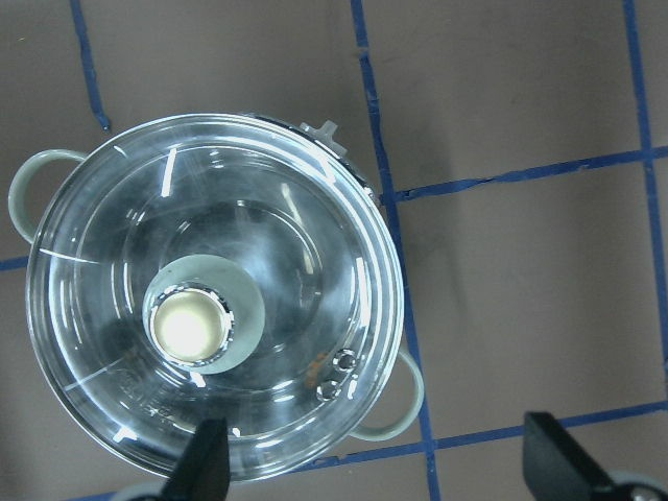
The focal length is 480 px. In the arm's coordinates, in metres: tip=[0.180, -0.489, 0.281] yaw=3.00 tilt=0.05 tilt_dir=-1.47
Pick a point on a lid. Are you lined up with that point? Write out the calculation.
Lid: at (214, 277)
Spot straight below the gripper: (357, 321)
Error right in the image ~ -0.080 m
Error up in the image ~ 0.040 m
Image right, in the arm's axes = (cos(yaw), sin(yaw)) = (cos(3.00), sin(3.00)) = (-0.990, 0.141)
Image up, in the arm's axes = (-sin(yaw), cos(yaw)) = (-0.141, -0.990)
Move = error right * image right + error up * image up = -0.080 * (-0.990, 0.141) + 0.040 * (-0.141, -0.990) = (0.074, -0.051) m
Goal = tip + move = (0.180, -0.489) + (0.074, -0.051) = (0.254, -0.540) m
Distance to move = sqrt(0.074**2 + (-0.051)**2) = 0.090 m
Lined up (within 0.02 m)? 0.090 >= 0.02, so no
